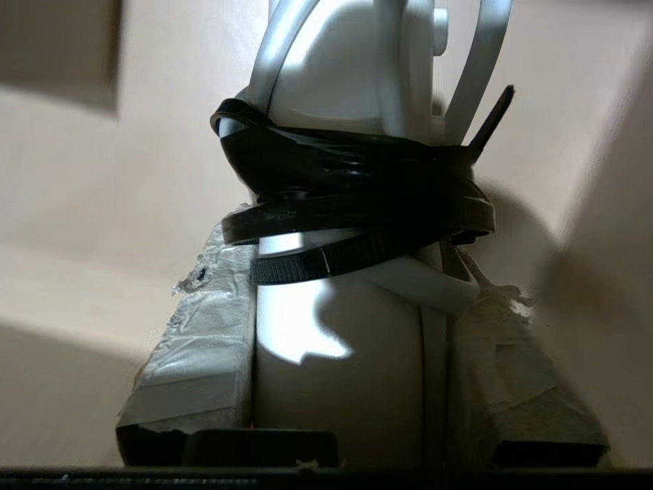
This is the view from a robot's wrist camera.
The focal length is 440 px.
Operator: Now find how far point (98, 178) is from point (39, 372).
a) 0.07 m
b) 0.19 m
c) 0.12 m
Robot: c) 0.12 m
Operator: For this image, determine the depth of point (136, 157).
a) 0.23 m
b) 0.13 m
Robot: a) 0.23 m
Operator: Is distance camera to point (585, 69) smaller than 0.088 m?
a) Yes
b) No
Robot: b) No
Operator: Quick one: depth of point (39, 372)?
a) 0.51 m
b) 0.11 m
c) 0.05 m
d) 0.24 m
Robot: d) 0.24 m
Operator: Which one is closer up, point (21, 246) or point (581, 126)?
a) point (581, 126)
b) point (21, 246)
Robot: a) point (581, 126)
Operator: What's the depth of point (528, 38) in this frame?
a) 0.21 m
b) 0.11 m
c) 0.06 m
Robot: a) 0.21 m
